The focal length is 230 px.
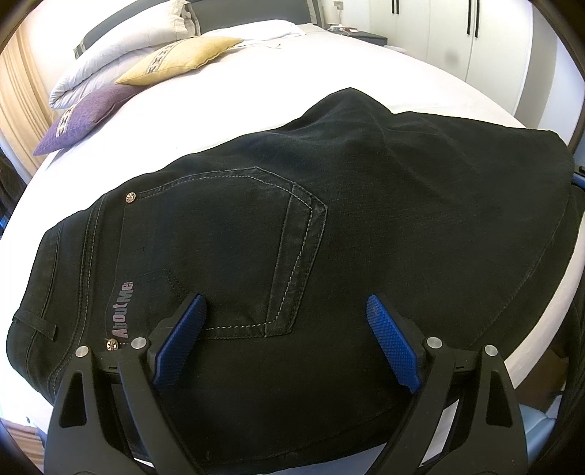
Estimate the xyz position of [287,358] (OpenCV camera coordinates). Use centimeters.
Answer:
(0.1, 5.9, 9.5)

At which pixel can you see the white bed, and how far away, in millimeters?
(256, 91), 336 millimeters

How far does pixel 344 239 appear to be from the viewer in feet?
0.41

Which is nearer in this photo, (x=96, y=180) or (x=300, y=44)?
(x=96, y=180)

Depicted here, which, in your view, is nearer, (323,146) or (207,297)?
(207,297)

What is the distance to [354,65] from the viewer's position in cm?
41.7

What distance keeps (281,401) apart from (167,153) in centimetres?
30.0

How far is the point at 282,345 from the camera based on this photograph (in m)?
0.10

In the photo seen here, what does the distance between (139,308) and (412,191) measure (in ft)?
0.66

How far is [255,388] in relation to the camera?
0.09 metres

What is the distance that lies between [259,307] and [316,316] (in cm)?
2.9

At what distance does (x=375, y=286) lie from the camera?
4.47 inches

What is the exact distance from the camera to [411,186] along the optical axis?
5.63 inches

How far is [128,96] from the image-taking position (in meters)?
0.56

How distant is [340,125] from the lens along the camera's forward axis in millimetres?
171

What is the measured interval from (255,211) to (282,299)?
0.06 meters

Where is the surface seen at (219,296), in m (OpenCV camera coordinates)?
(-0.036, 0.033, 0.116)

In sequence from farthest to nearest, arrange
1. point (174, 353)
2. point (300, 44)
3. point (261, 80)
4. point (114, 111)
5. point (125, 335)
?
point (300, 44) > point (114, 111) > point (261, 80) > point (125, 335) > point (174, 353)
